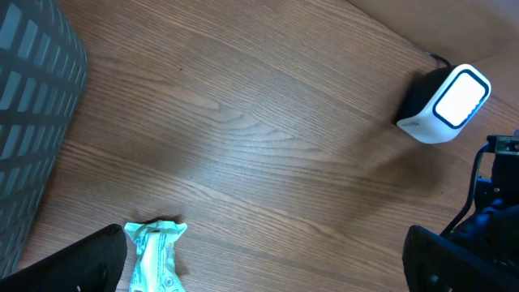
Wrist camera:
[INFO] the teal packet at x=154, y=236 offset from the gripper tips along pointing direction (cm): 18.3
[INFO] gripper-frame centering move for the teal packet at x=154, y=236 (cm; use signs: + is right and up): -13.8, -18.2
